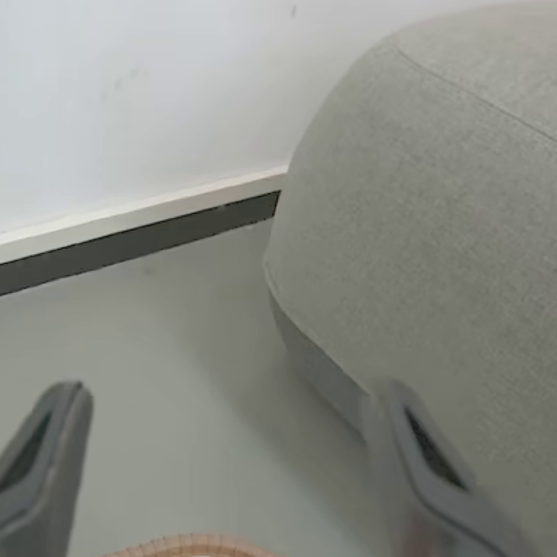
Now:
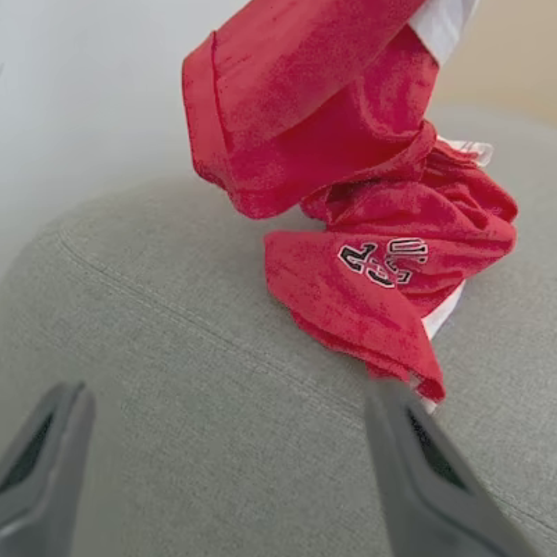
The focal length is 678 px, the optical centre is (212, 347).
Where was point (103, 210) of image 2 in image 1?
[441, 26]
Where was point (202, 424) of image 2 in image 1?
[523, 224]
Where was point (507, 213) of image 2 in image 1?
out of view
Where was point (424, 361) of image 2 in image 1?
out of view
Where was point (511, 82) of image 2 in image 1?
out of view
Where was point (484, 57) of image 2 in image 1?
out of view
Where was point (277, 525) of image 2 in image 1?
out of view
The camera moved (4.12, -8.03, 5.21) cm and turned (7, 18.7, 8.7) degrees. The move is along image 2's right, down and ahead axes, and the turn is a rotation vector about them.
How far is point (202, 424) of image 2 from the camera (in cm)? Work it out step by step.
In image 1: (523, 224)
Lens distortion: small
Corrected for the turn = (523, 224) rotated by (-7, -18.7, -8.7) degrees = (267, 290)
Shift in y = 290 − 424 = -134 px
Pixels from centre = 290 − 347 = -57 px
Depth = (focal length × move down − pixels from centre × move ahead) ÷ shift = (678 × (-8.03) − (-57) × 5.21) ÷ (-134) = (-5444.34 − (-296.97)) ÷ (-134) = -5147.37 ÷ (-134) = 38.4 cm
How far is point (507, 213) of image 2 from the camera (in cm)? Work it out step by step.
In image 1: out of view, so can't triangulate
Estimated depth ≈ 45.6 cm
